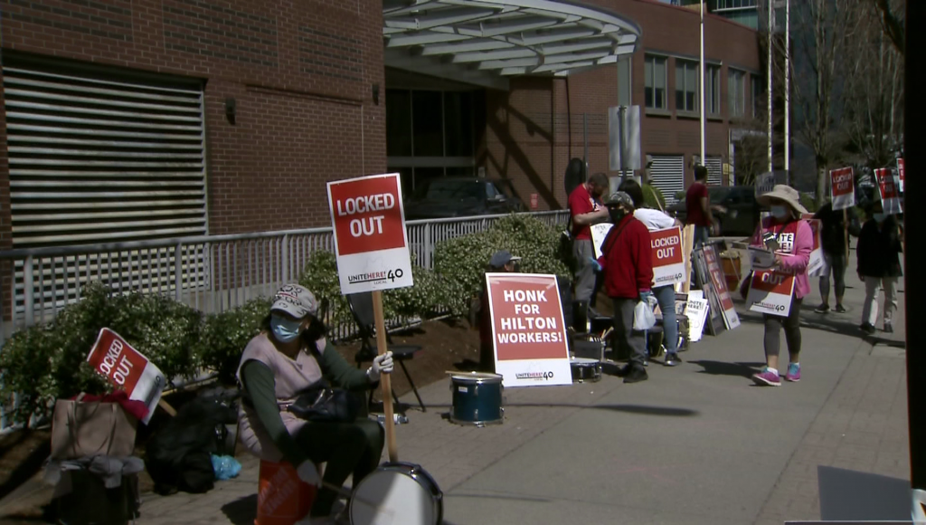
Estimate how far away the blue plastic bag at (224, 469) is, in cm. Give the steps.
Endpoints: (212, 466), (241, 466)
Real size ≈ 19.5 cm
Size in pixels = 241 - 212 = 29 px
Focal length ≈ 950 px
Depth = focal length × real size / size in pixels = 950 × 19.5 / 29 = 638.8 cm
